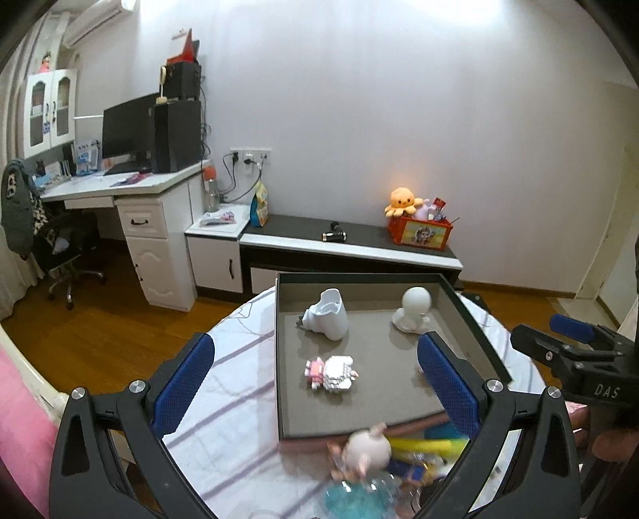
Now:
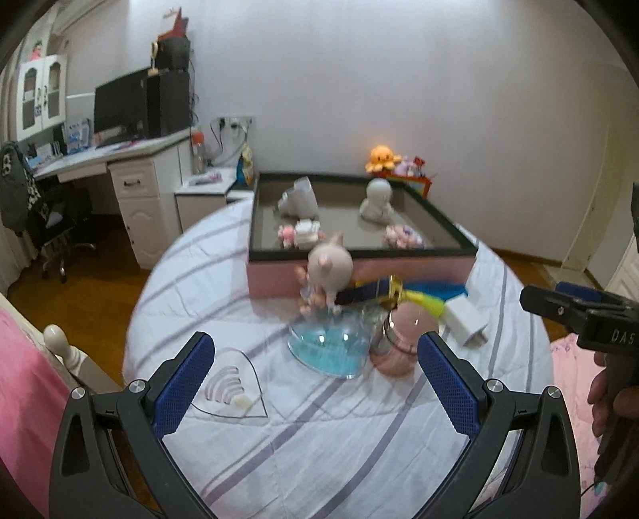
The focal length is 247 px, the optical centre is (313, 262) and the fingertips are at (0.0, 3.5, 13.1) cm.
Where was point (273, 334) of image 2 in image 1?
[305, 495]
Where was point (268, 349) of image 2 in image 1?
[301, 509]
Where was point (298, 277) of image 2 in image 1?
[332, 453]
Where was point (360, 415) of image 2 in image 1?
out of view
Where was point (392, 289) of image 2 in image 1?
[425, 476]
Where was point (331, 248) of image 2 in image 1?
[371, 441]
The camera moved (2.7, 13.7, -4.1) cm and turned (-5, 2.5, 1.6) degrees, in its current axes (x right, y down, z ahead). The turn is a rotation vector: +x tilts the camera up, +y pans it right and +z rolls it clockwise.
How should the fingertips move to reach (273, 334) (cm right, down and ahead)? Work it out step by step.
Same point in image 1: (305, 495)
Lens distortion: too large to triangulate
Depth: about 21.0 cm
Right of the camera: about -3.6 cm
Down from the camera: about 6.4 cm
Offset = (right, down, depth) - fingertips = (-3.6, 6.4, 21.0) - (0.0, 3.5, 13.1) = (-3.6, 2.9, 7.9) cm
Would the fingertips close on that exact spot? no
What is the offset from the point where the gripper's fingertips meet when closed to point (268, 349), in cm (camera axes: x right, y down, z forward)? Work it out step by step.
Same point in image 1: (301, 509)
Lens distortion: too large to triangulate
Depth: about 19.6 cm
Right of the camera: about -3.8 cm
Down from the camera: about 7.3 cm
Offset = (right, down, depth) - fingertips = (-3.8, 7.3, 19.6) - (0.0, 3.5, 13.1) = (-3.8, 3.8, 6.5) cm
Would the fingertips close on that exact spot? no
